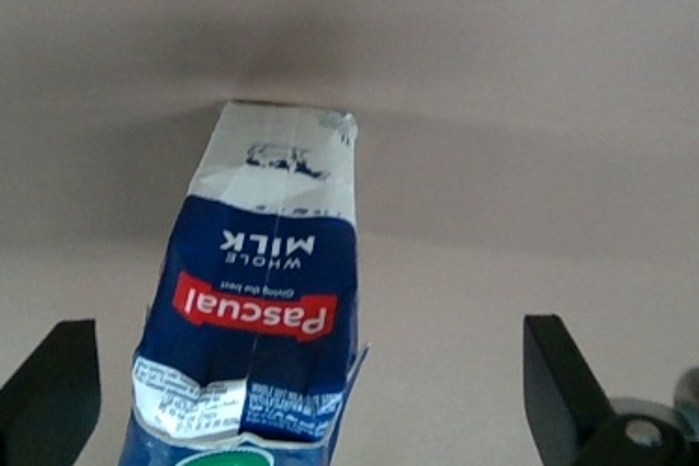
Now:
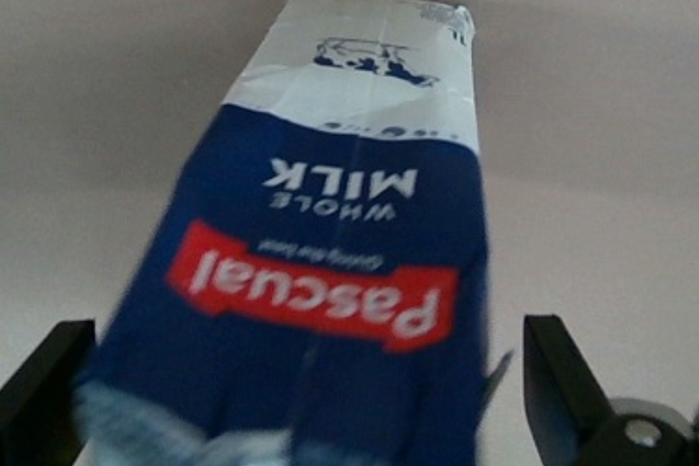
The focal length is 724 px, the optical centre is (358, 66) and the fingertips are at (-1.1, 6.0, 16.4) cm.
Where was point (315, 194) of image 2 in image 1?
[252, 253]
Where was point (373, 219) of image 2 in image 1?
[288, 267]
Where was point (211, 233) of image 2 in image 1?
[191, 279]
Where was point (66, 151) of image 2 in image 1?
[46, 212]
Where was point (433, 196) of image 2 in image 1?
[325, 253]
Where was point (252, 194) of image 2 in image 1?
[213, 254]
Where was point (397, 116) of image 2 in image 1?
[303, 201]
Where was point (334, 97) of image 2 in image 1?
[261, 188]
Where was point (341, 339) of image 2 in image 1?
[272, 335]
